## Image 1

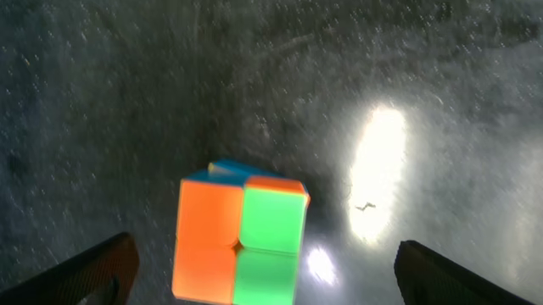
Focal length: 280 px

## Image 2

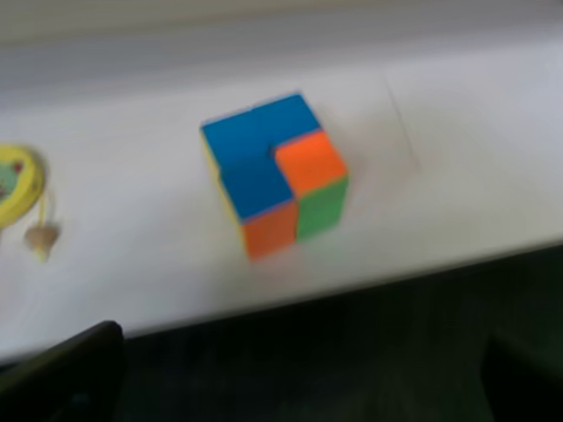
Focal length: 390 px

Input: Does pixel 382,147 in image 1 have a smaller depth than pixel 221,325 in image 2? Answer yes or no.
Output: yes
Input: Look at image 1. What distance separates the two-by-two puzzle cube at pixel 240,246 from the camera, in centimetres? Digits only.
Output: 11.2
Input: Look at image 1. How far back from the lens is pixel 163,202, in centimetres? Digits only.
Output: 16.5
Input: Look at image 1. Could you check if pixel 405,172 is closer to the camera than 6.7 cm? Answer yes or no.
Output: no
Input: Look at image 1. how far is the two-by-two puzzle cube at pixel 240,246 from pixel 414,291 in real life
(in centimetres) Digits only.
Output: 6.3
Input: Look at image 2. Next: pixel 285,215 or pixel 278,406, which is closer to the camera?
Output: pixel 285,215
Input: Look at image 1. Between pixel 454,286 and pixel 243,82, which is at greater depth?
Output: pixel 243,82
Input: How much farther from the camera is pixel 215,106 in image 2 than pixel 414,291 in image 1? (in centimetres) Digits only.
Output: 16.3
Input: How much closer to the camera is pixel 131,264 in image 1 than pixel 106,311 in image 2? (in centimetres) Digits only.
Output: 10.0
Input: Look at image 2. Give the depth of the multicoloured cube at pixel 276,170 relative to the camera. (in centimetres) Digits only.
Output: 16.9
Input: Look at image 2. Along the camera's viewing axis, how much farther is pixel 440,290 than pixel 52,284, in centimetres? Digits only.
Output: 8.1
